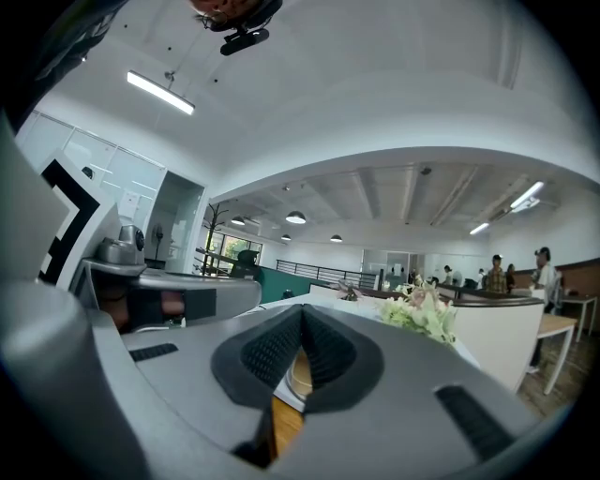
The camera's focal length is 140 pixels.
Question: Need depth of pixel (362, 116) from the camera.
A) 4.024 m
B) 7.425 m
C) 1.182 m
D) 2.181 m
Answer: C

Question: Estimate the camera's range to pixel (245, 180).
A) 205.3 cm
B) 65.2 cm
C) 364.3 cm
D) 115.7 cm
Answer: A

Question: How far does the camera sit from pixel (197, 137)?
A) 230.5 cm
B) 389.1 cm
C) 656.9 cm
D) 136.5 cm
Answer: A

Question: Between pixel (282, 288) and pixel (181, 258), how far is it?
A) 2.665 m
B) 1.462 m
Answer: A

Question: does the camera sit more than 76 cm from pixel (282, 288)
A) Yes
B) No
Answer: A

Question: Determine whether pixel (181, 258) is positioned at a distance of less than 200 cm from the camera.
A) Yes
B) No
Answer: B

